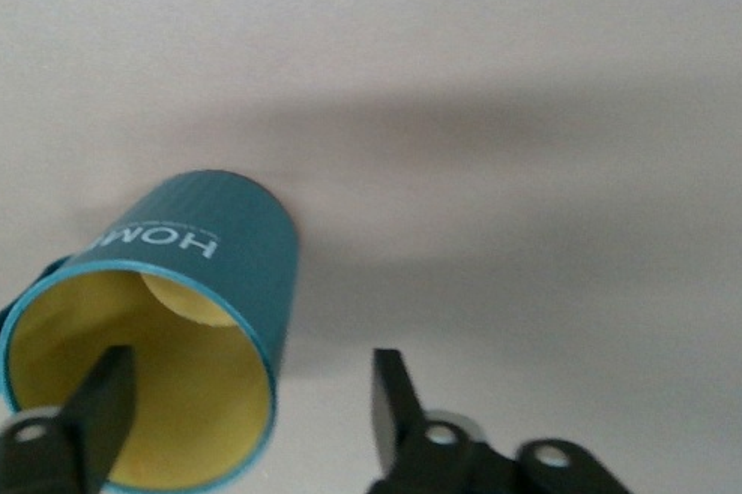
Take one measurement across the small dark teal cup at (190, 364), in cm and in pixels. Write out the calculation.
Actual size ≈ 7.5 cm
Endpoints: (88, 246), (262, 448)
Size in the image = sqrt((262 - 88)^2 + (448 - 246)^2) = 267 px
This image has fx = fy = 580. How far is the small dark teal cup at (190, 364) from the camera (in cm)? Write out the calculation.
Depth = focal length * actual size / size in the image = 580 * 7.5 / 267 = 16.3 cm
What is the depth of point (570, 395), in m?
0.257
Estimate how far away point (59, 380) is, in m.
0.179
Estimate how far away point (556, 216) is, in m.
0.236
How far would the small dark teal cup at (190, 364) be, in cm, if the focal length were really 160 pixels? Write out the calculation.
Depth = focal length * actual size / size in the image = 160 * 7.5 / 267 = 4.5 cm
